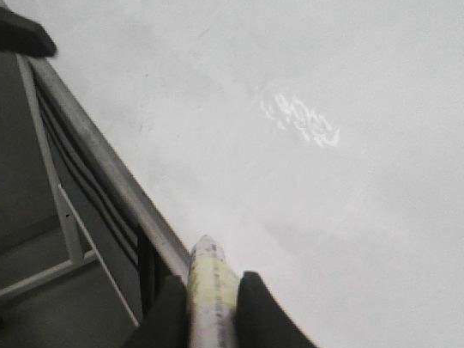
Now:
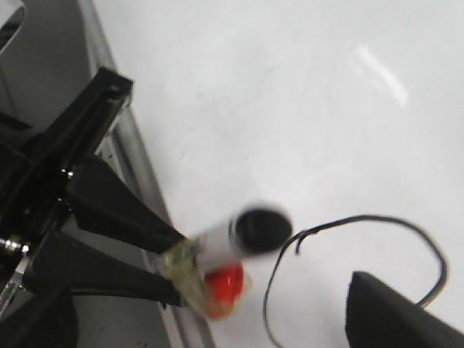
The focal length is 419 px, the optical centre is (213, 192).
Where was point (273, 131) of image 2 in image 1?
[216, 78]
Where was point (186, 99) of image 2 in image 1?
[136, 82]
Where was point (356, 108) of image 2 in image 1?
[278, 35]
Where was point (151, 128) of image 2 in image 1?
[108, 118]
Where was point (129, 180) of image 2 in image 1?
[95, 168]
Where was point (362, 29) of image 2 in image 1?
out of view
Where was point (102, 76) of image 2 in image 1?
moved
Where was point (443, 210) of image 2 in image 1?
[360, 81]
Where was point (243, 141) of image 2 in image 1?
[192, 95]
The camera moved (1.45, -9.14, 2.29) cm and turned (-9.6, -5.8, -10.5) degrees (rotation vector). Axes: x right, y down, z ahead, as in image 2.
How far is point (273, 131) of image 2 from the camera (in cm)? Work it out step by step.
In image 1: (216, 78)
Lens distortion: small
Without the rotation = (216, 78) rotated by (9.6, 5.8, 10.5) degrees = (289, 4)
Parallax in y = 4 - 131 = -127 px
Pixels from centre = 4 - 192 = -188 px
Depth = (focal length * move down - pixels from centre * move ahead) / parallax = (419 * (-9.14) - (-188) * 2.29) / (-127) = (-3829.66 - (-430.52)) / (-127) = -3399.14 / (-127) = 26.8 cm
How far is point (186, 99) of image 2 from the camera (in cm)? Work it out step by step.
In image 1: (136, 82)
Lens distortion: small
Without the rotation = (136, 82) rotated by (9.6, 5.8, 10.5) degrees = (205, -4)
Parallax in y = -4 - 99 = -103 px
Pixels from centre = -4 - 192 = -196 px
Depth = (focal length * move down - pixels from centre * move ahead) / parallax = (419 * (-9.14) - (-196) * 2.29) / (-103) = (-3829.66 - (-448.84)) / (-103) = -3380.82 / (-103) = 32.8 cm
